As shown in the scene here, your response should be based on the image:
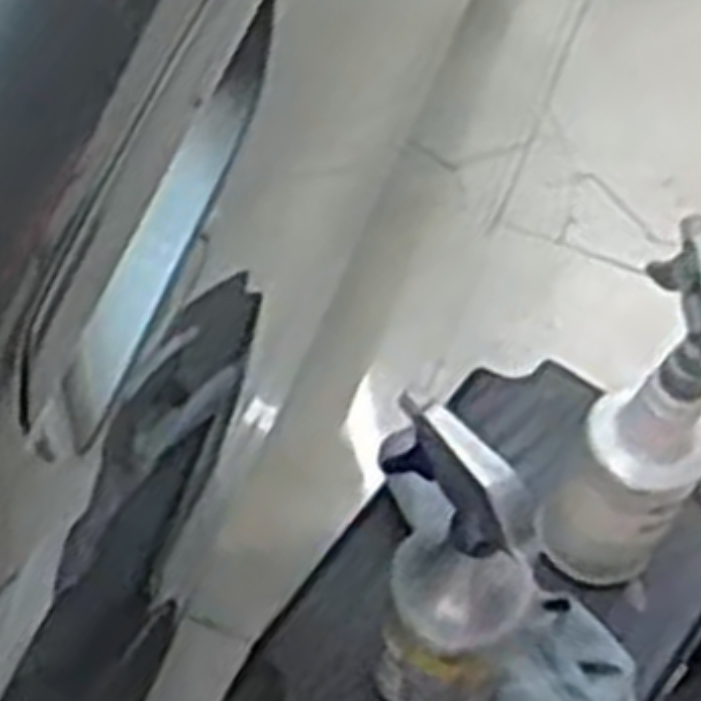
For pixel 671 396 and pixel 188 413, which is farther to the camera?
pixel 188 413

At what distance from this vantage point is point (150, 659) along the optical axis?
122.9 cm

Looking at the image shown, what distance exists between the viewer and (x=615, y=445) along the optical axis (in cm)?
106.3

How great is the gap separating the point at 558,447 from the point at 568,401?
0.222 ft

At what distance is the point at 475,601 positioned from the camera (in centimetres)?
97.6

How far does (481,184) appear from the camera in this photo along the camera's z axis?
1980 millimetres

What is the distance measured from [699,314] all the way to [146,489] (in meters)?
0.468

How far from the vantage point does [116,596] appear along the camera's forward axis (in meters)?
1.211

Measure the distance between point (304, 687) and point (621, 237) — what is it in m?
0.989

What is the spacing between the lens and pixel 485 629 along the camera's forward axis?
3.230 feet

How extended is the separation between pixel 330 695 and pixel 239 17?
23.63 inches

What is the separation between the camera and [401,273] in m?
2.077

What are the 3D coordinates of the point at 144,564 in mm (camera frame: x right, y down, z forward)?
(-163, 170, 1232)

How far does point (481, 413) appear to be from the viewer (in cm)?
125.4

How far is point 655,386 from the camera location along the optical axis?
3.419 feet

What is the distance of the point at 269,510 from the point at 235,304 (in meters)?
0.341

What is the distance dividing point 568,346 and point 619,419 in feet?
2.451

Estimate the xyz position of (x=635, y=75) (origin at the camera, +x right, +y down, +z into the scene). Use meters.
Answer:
(0.366, -0.355, 2.116)

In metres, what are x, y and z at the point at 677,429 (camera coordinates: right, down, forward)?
(0.213, 0.052, 1.056)
